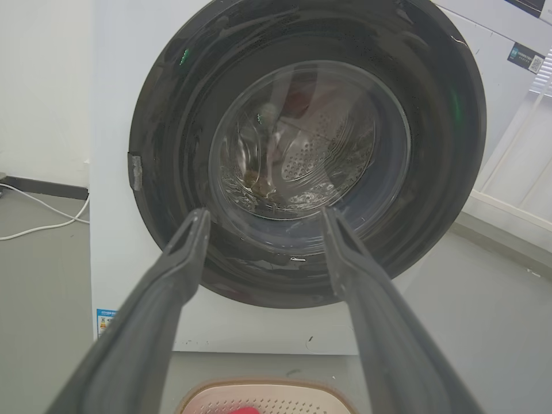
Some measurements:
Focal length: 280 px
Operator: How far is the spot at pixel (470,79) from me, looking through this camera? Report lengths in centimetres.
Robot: Around 34.3cm.
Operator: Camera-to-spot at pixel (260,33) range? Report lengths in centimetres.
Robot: 31.2cm.
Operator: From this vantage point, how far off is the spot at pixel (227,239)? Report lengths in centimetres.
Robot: It's about 46.4cm away.
